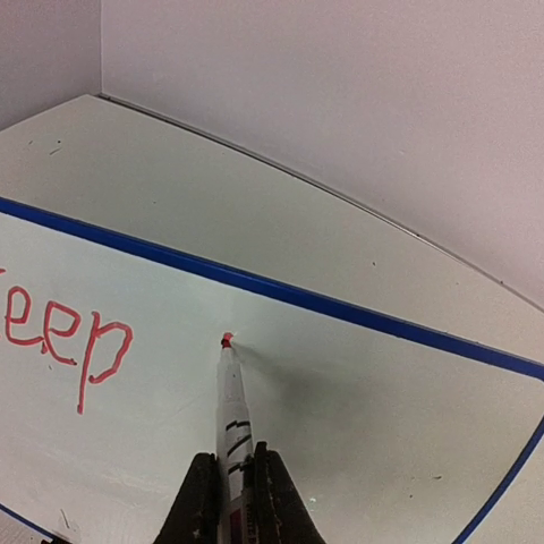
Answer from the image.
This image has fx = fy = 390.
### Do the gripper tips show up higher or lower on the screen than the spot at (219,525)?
higher

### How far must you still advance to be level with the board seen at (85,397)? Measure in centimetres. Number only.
5.9

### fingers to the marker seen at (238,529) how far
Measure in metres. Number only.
0.026

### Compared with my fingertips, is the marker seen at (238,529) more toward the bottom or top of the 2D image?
bottom

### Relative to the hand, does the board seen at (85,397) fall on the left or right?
left

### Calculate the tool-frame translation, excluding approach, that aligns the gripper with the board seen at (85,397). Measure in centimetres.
left: 6.9 / down: 3.4

